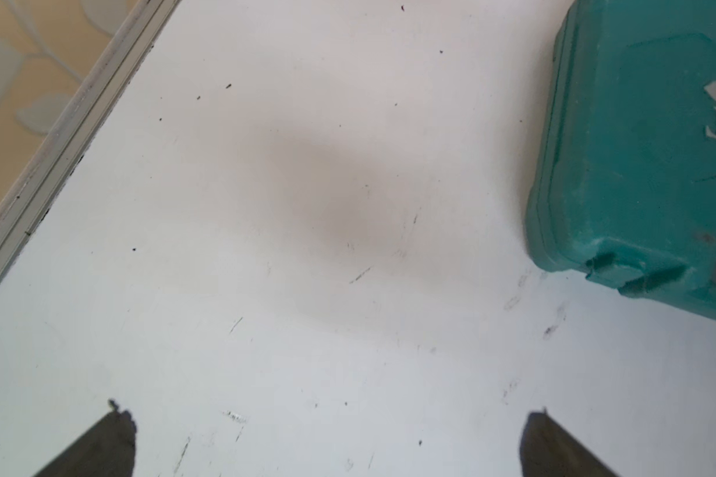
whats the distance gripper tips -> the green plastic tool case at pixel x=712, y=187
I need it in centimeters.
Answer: 22.1 centimeters
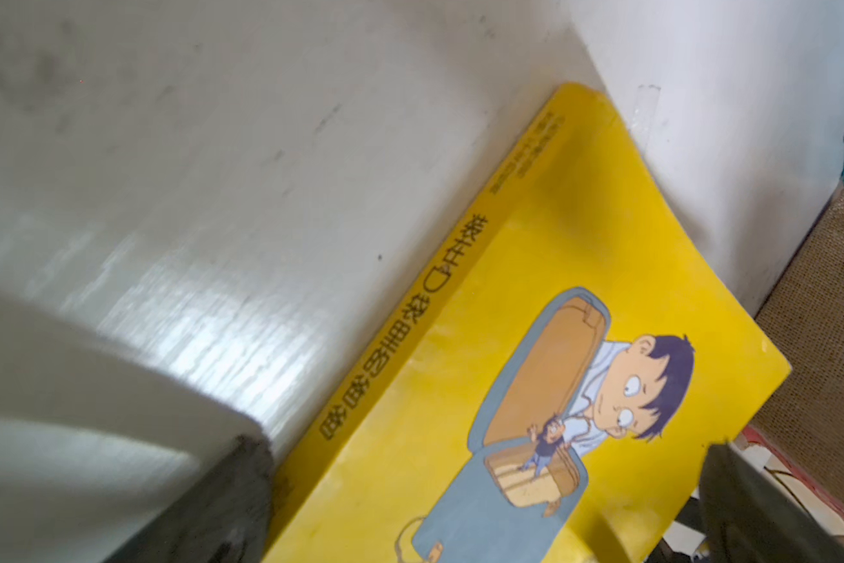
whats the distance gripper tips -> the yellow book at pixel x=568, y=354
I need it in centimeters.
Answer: 4.2 centimeters
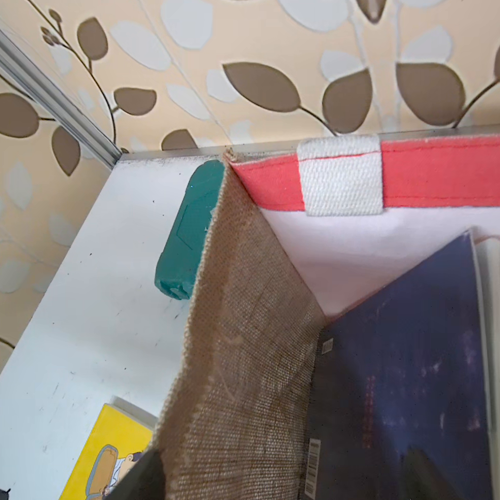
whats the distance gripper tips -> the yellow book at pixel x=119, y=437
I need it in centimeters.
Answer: 40.7 centimeters
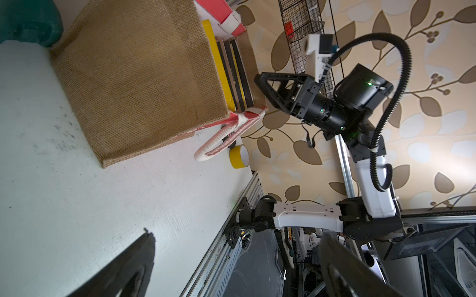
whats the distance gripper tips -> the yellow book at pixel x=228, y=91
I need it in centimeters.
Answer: 30.3 centimeters
